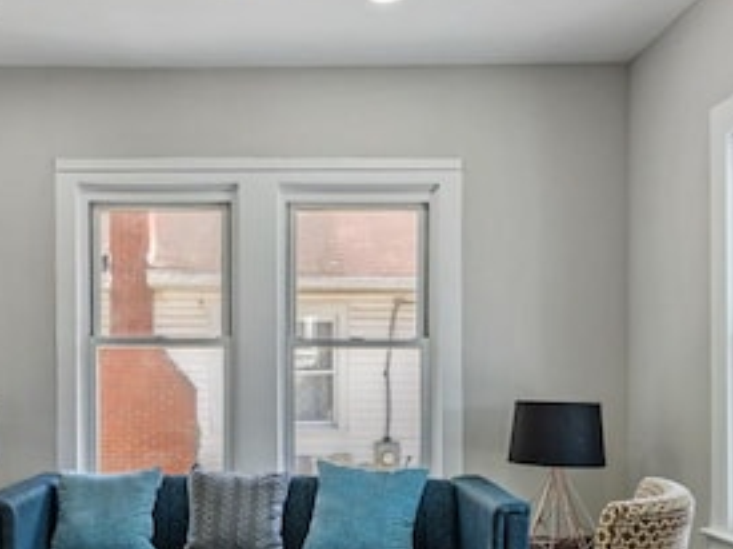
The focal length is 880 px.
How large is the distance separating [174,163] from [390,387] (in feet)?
5.11

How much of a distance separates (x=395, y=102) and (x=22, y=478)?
264cm

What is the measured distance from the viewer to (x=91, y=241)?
4.41 metres

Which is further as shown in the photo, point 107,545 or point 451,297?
point 451,297

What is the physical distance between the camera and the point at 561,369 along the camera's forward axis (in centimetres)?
449

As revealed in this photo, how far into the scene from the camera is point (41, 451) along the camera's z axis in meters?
4.19

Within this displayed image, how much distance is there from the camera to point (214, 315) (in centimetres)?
444

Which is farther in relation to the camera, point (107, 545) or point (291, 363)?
point (291, 363)

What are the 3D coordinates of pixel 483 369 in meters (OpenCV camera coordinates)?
(0.57, 0.48, 4.46)

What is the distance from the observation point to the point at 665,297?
409 centimetres

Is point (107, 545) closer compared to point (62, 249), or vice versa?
point (107, 545)

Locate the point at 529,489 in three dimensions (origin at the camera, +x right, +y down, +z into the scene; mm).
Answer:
(802, 1081, 4419)

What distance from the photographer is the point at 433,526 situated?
3939 millimetres

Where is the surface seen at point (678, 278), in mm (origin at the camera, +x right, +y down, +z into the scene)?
(1323, 33, 3956)

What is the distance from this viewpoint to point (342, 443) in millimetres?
4418

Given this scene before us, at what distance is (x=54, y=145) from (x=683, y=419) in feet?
10.5

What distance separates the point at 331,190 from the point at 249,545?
1.80 meters

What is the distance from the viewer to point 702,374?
145 inches

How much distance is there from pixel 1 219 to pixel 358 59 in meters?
1.93

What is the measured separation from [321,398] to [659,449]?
1599 mm

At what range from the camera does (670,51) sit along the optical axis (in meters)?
4.14
